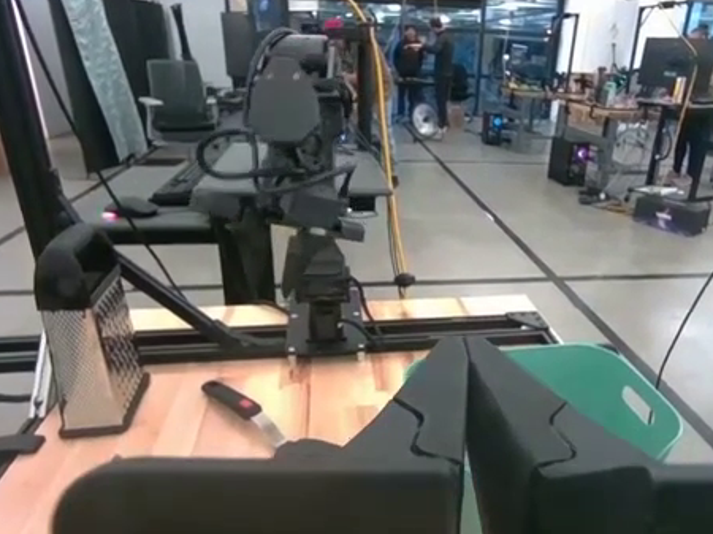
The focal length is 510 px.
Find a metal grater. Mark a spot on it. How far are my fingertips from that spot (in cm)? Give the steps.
Where the fingertips would meet: at (470, 358), depth ≈ 10.9 cm
Metal grater: at (100, 379), depth ≈ 61.0 cm
Forward = object depth - fingertip depth = 61.0 - 10.9 = 50.1 cm
Right of the fingertips ≈ -39.5 cm
Down from the fingertips ≈ 11.2 cm
Distance = √(forward² + right² + down²) = √(50.1² + (-39.5)² + 11.2²) = 64.8 cm
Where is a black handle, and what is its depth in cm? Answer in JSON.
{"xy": [244, 408], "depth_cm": 65.1}
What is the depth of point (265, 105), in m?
0.467
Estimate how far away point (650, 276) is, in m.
3.321
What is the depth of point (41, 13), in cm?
463.8
